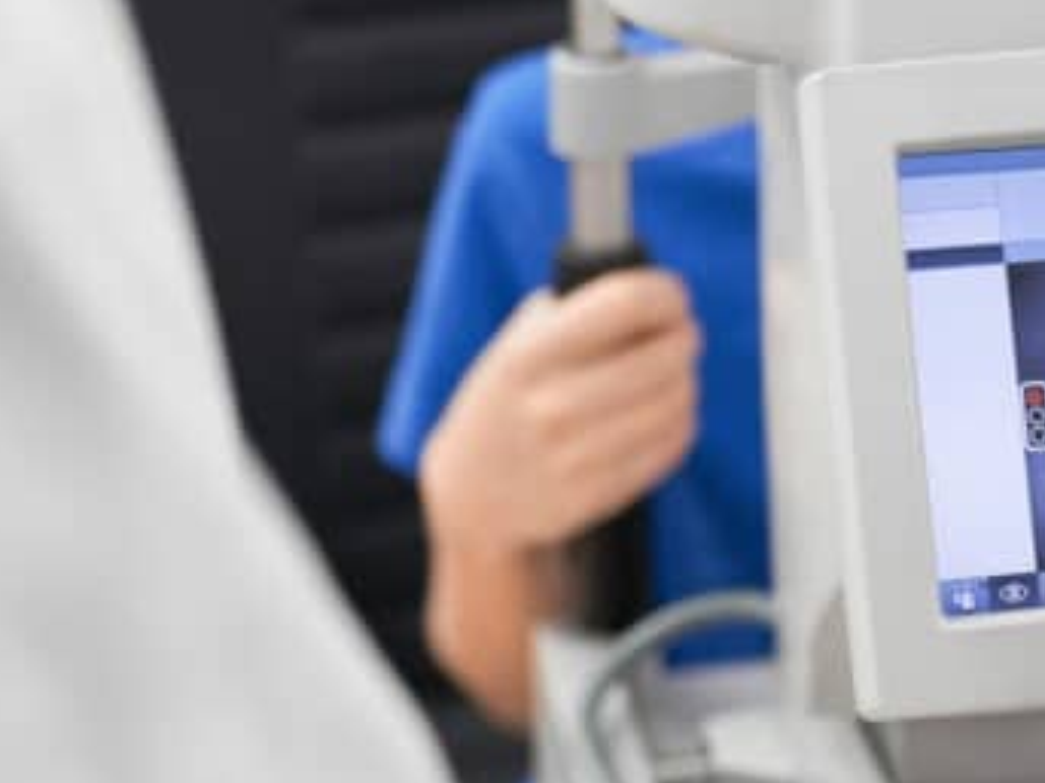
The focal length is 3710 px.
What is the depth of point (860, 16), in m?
0.93
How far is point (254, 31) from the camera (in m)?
1.61
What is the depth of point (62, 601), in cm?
69.1
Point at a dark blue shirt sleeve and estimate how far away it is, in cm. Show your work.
Pixel: (476, 251)
Opposite edges: (400, 473), (543, 59)
Size in pixels = √((543 - 400)² + (473 - 59)²) = 438 px
True size ≈ 17.4 cm
Depth = focal length × true size / size in pixels = 3710 × 17.4 / 438 = 147.4 cm
